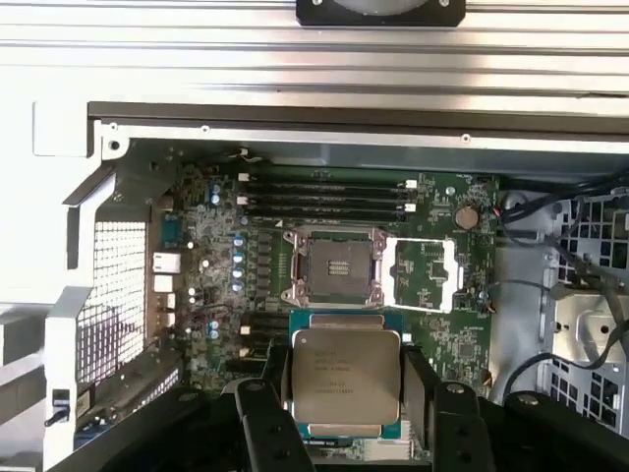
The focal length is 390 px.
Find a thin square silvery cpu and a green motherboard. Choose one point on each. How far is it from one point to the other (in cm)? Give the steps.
Thin square silvery cpu: at (344, 376), depth ≈ 15.4 cm
Green motherboard: at (221, 260), depth ≈ 35.9 cm
Offset in the image plane ≈ 10.5 cm
Depth offset = 35.9 − 15.4 = 20.5 cm
Straight-line distance = √(offset in the image plane² + depth offset²) = √(10.5² + 20.5²) = 23.0 cm
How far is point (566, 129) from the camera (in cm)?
20.3
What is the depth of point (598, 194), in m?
0.315
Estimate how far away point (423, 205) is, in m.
0.355
